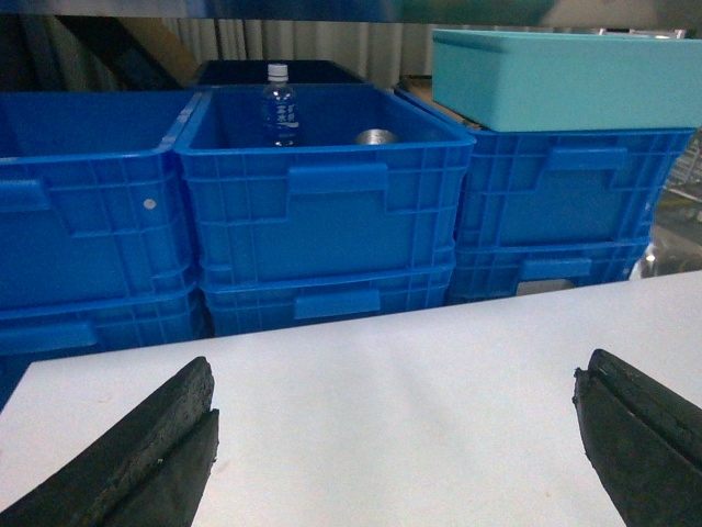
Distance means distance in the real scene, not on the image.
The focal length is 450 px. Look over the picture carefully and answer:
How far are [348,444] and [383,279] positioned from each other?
21.5 cm

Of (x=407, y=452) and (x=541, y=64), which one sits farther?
(x=541, y=64)

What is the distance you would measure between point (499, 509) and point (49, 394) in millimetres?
426

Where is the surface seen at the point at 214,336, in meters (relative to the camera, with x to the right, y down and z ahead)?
(-0.184, 0.079, 0.560)

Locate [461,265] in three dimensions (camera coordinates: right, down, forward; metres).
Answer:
(0.138, -0.012, 0.611)

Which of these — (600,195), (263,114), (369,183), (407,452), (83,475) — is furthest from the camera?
(263,114)

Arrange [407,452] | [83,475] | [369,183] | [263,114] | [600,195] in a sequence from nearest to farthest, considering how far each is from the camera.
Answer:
[83,475], [407,452], [369,183], [600,195], [263,114]

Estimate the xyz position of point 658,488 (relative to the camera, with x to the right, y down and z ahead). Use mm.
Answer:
(52, 38, 77)

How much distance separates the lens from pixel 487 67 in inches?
20.06

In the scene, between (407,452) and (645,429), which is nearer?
(645,429)

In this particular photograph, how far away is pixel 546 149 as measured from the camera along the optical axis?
1.801 feet

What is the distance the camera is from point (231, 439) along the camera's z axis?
1.287 feet

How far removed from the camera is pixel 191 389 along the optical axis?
0.298 ft

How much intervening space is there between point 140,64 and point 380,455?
1.162 m

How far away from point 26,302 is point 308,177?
1.041 feet

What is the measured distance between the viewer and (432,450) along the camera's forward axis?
0.388m

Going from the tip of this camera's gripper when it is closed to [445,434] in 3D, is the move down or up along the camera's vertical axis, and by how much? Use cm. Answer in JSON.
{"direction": "down", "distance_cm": 12.3}

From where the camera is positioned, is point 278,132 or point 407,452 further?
point 278,132

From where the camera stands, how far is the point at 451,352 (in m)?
0.499

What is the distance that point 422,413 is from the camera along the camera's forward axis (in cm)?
42.5

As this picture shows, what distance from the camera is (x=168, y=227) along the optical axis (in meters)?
0.453

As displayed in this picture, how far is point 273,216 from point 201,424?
1.293 ft

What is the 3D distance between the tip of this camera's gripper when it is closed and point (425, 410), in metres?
0.349

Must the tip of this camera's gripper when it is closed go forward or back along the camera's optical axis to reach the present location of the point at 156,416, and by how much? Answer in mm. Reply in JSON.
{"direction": "back", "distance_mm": 19}

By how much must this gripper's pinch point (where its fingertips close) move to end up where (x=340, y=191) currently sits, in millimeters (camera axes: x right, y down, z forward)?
(-29, -108, 359)

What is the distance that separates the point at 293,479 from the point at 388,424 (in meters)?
0.100

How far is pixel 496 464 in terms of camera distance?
1.230 feet
